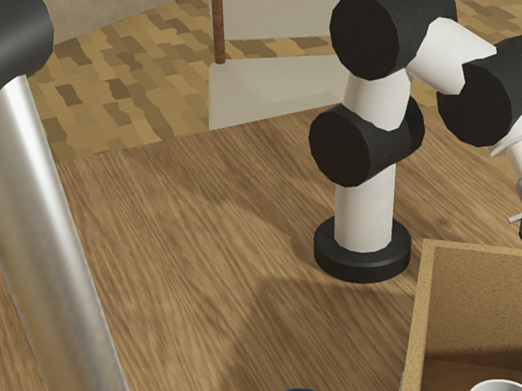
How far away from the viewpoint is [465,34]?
3.440ft

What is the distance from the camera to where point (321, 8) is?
2.27 meters

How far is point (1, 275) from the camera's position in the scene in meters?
1.26

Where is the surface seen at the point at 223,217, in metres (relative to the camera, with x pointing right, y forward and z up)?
(-0.057, 1.374, -0.034)

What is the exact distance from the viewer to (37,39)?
1.626ft

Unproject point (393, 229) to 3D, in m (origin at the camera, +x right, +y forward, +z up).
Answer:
(0.189, 1.275, -0.048)

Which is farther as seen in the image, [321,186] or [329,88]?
[329,88]

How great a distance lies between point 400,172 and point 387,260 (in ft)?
0.98

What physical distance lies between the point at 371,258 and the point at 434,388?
225 mm

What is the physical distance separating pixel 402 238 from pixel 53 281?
2.580 ft

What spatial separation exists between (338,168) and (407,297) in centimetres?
20.1

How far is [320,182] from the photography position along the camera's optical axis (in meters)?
1.46

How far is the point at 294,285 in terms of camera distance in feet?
4.03

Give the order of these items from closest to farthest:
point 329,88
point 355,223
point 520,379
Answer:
point 520,379
point 355,223
point 329,88

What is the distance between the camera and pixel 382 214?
1.20m

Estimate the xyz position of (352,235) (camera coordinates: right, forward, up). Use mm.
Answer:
(125, 1219, -55)

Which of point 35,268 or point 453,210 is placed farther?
point 453,210

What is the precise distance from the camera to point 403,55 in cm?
102.0

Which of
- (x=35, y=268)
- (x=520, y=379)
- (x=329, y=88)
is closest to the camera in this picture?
(x=35, y=268)

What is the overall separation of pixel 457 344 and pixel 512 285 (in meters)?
0.11

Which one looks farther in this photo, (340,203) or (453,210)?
(453,210)

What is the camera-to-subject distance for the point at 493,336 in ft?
3.45

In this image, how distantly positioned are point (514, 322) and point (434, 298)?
0.311ft
